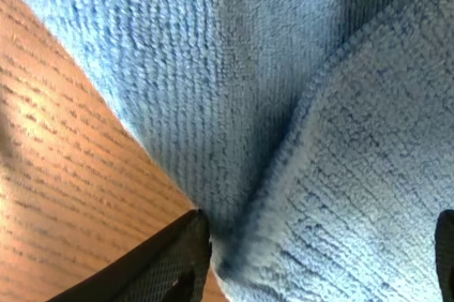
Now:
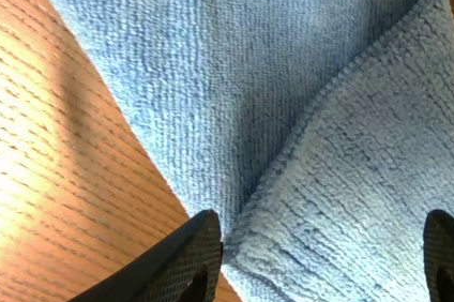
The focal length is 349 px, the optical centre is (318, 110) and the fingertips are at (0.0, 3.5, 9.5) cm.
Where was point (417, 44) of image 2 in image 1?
[435, 9]
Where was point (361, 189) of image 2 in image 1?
[369, 178]
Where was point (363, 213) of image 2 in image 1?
[371, 206]
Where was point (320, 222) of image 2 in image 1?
[323, 217]
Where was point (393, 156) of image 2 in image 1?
[404, 141]
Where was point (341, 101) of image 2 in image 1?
[346, 76]
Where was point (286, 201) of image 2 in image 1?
[289, 196]
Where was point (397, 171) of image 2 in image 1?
[409, 158]
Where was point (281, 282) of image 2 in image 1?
[282, 287]
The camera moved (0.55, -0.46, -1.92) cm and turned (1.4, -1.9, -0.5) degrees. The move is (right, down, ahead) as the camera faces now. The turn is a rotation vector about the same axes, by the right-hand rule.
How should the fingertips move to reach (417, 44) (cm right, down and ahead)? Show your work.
In image 1: (435, 9)
Lens distortion: small
With the camera's turn undone = (435, 9) rotated by (-1.4, 1.9, 0.5) degrees = (448, 18)
Shift in x = 448 - 417 = 31 px
Pixels from centre = 448 - 318 = 130 px
Depth = (focal length * move right - pixels from centre * move ahead) / shift = (349 * 0.55 - 130 * (-1.92)) / 31 = (191.95 - (-249.6)) / 31 = 441.55 / 31 = 14.2 cm
Right of the camera = (x - centre x) * depth / focal length = (417 - 318) * 14.2 / 349 = 4.0 cm
Down from the camera = (y - centre y) * depth / focal length = (44 - 110) * 14.2 / 349 = -2.7 cm
From the fingertips = (right, down, depth) - fingertips = (4.0, -2.7, 14.2) - (0.0, 3.5, 9.5) = (4.0, -6.2, 4.7) cm
Is that point where the fingertips would close? no
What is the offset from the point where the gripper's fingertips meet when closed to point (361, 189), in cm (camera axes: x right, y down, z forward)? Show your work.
In image 1: (369, 178)
Lens distortion: small
With the camera's turn undone = (369, 178) rotated by (-1.4, 1.9, 0.5) degrees = (381, 188)
Shift in x = 381 - 361 = 20 px
Pixels from centre = 381 - 318 = 63 px
Depth = (focal length * move right - pixels from centre * move ahead) / shift = (349 * 0.55 - 63 * (-1.92)) / 20 = (191.95 - (-120.96)) / 20 = 312.91 / 20 = 15.6 cm
Right of the camera = (x - centre x) * depth / focal length = (361 - 318) * 15.6 / 349 = 1.9 cm
Down from the camera = (y - centre y) * depth / focal length = (189 - 110) * 15.6 / 349 = 3.5 cm
From the fingertips = (right, down, depth) - fingertips = (1.9, 3.5, 15.6) - (0.0, 3.5, 9.5) = (1.9, 0.0, 6.1) cm
Is that point where the fingertips would close? no
